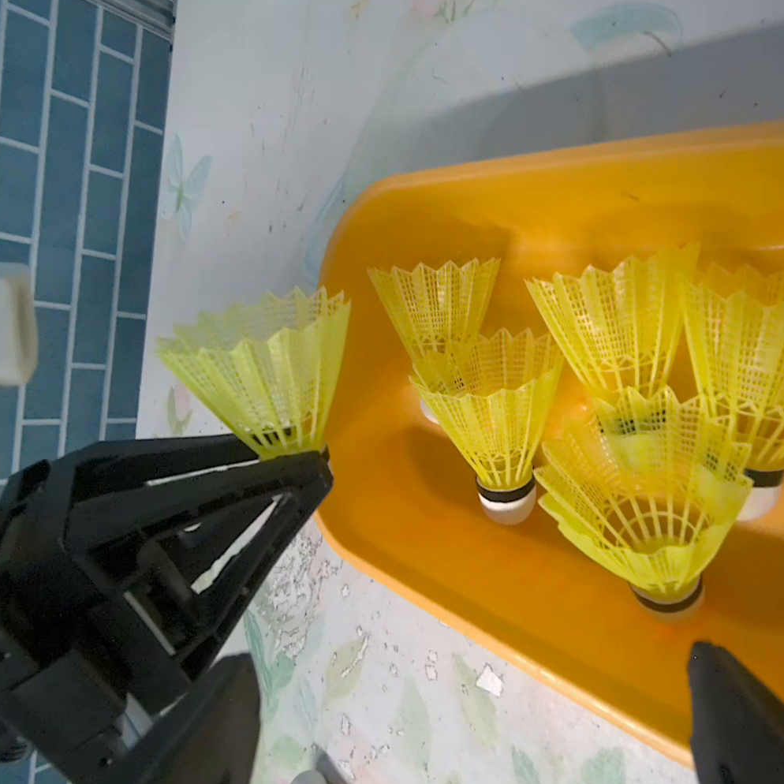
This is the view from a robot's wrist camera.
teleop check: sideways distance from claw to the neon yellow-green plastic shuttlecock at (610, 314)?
5 centimetres to the right or so.
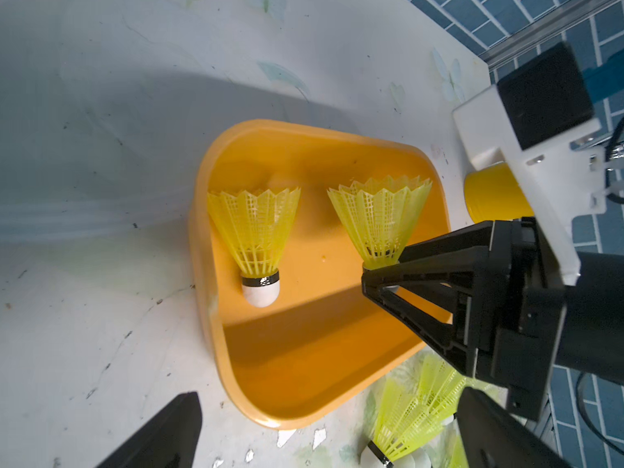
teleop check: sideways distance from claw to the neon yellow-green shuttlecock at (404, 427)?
8 centimetres to the right or so.
